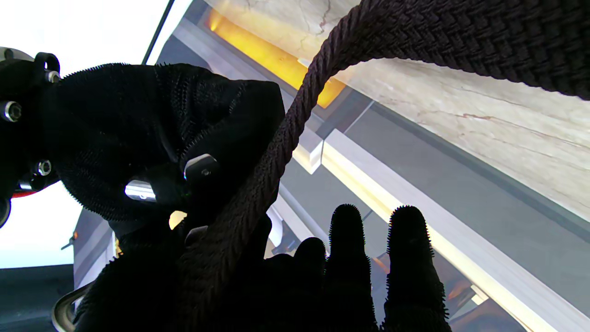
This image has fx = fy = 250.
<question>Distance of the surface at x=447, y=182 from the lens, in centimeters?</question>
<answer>Approx. 37.1 cm.</answer>
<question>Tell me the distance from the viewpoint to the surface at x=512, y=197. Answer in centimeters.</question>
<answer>Approx. 32.6 cm.</answer>
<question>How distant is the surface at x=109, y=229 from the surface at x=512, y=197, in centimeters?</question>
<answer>Approx. 114.5 cm.</answer>
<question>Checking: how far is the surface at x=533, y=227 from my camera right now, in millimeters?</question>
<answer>Approx. 307 mm.</answer>
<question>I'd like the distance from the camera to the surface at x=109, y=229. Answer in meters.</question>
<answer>Approx. 0.931 m.</answer>
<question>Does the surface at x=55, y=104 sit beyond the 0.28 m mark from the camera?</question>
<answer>No.</answer>
